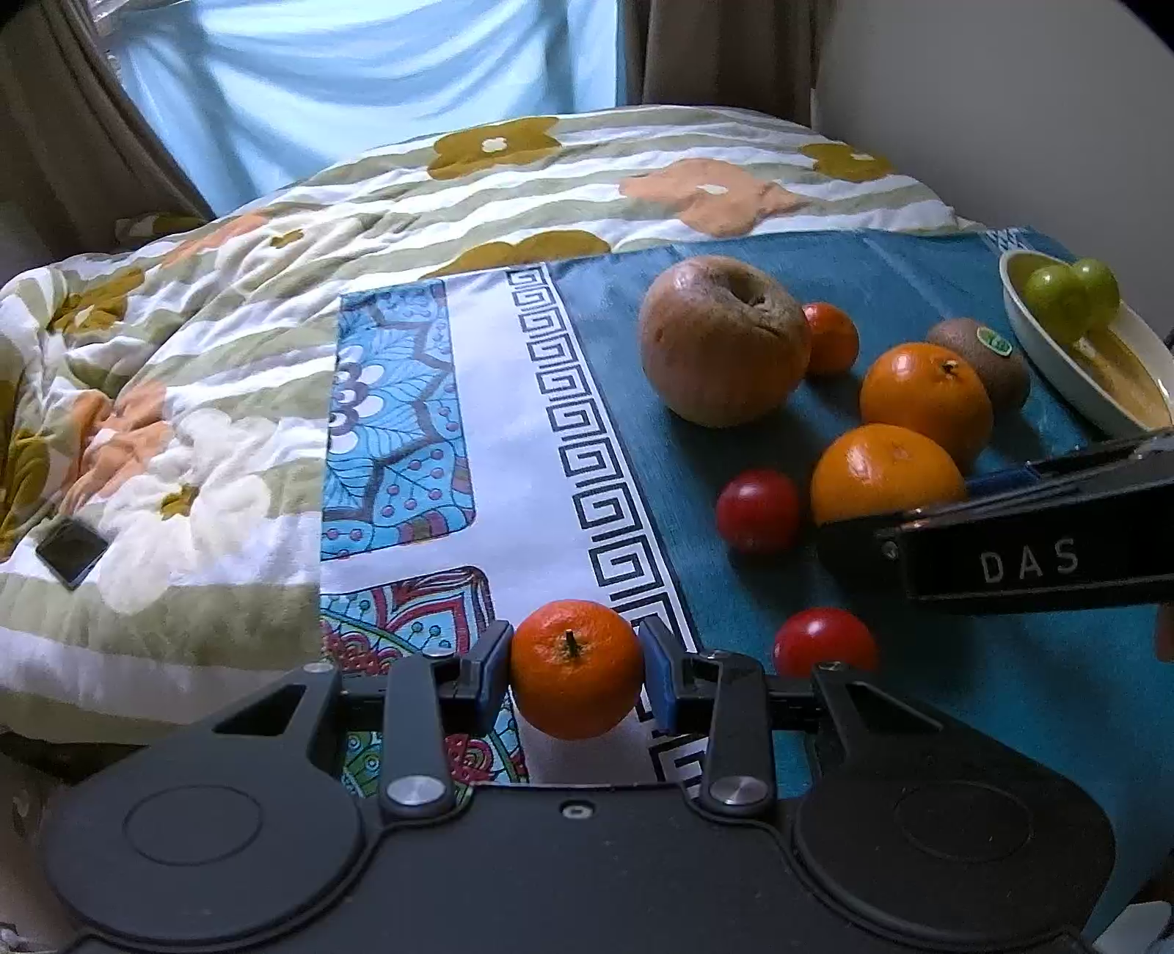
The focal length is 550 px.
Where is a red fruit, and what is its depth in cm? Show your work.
Location: (760, 514)
Edge pixels: (758, 470), (758, 553)
Span in pixels = 553 − 470 = 83 px
Physical span ≈ 2.9 cm
Distance = focal length × physical span / span in pixels = 550 × 2.9 / 83 = 19.2 cm
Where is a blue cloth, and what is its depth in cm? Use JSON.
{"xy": [1029, 693], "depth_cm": 14.6}
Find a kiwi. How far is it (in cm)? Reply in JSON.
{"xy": [988, 352], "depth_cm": 20.4}
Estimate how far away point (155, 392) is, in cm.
59.9
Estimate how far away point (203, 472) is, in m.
0.50
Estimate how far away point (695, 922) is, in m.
0.04
